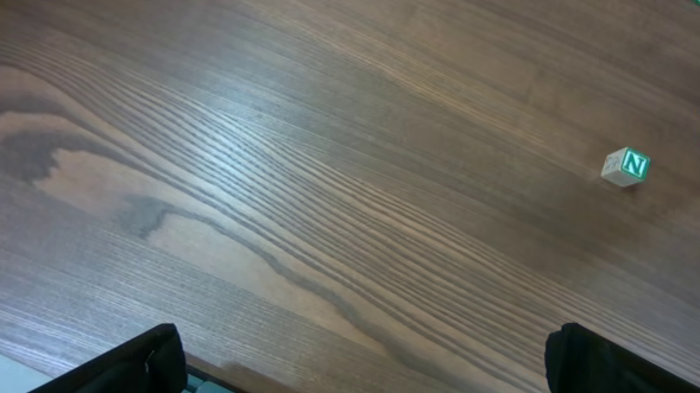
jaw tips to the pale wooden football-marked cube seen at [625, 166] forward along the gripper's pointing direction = 31.7 centimetres.
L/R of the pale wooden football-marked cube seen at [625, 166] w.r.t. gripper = Right.
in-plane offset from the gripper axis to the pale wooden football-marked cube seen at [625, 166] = Right: 27.1 centimetres and down: 6.8 centimetres.
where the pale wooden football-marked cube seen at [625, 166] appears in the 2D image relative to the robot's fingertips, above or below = Above.
